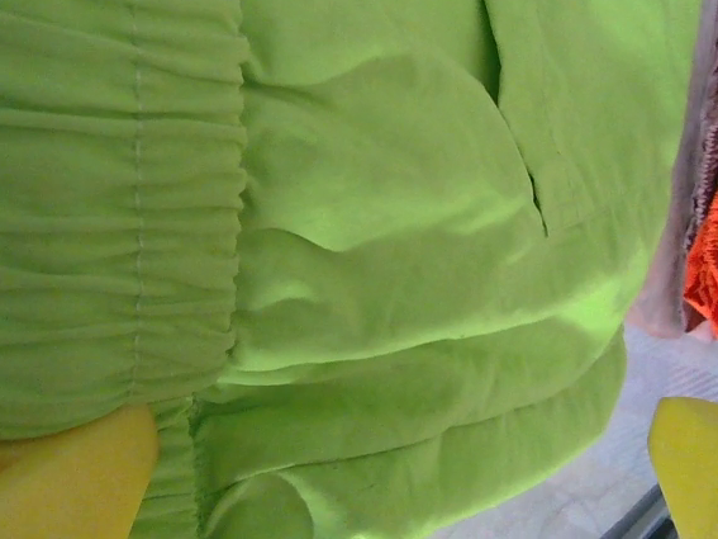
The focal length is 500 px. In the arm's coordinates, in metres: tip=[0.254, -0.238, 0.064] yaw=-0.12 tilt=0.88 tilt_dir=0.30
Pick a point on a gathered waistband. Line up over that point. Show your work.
Gathered waistband: at (114, 184)
Spot straight below the gripper: (287, 373)
Gap right in the picture ≈ -0.036 m
Gap up in the picture ≈ 0.045 m
Picture right, in the arm's axes = (cos(yaw), sin(yaw)) = (cos(-0.12), sin(-0.12)) = (0.993, -0.120)
Picture up, in the arm's axes = (-sin(yaw), cos(yaw)) = (0.120, 0.993)
Move = gap right × picture right + gap up × picture up = -0.036 × (0.993, -0.120) + 0.045 × (0.120, 0.993) = (-0.030, 0.049) m
Goal = tip + move = (0.254, -0.238) + (-0.030, 0.049) = (0.224, -0.189) m
Distance to move = √((-0.030)² + 0.049²) = 0.057 m
Lined up before moving (within 0.02 m)? 0.057 ≥ 0.02, so no
